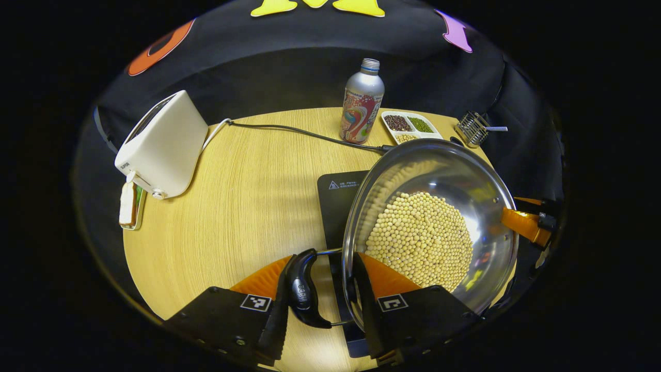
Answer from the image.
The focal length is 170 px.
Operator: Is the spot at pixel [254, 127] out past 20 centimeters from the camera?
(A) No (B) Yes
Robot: B
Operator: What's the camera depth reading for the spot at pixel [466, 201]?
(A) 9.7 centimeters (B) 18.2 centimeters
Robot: B
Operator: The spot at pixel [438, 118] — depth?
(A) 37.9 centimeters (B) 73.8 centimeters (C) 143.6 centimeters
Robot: A
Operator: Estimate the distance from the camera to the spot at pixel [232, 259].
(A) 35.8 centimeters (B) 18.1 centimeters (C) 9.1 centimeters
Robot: B
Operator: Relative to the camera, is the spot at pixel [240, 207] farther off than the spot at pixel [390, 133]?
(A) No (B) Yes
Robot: A
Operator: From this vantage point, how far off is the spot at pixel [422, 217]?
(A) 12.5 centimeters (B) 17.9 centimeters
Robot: B
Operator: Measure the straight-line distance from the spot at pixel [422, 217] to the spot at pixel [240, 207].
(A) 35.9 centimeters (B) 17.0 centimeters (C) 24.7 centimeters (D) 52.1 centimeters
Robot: C
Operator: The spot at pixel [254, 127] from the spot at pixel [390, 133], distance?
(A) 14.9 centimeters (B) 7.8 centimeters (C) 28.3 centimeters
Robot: C
